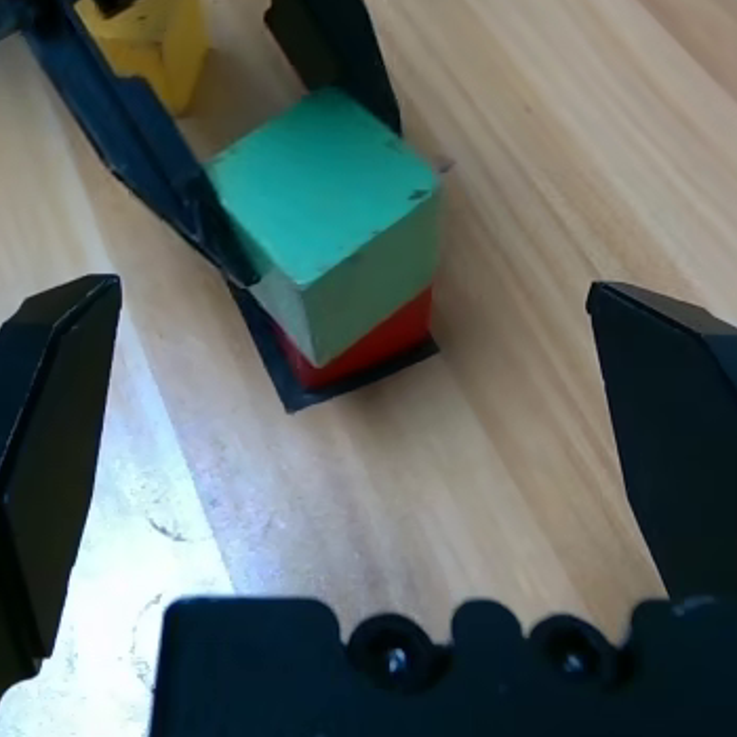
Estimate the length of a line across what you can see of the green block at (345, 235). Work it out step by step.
Real size ≈ 5.5 cm
Edges: (262, 126), (399, 305)
Size in pixels = sqrt((399 - 262)^2 + (305 - 126)^2) = 225 px
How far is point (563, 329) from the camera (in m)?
0.248
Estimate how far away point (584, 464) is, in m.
0.225
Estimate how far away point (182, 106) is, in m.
0.300
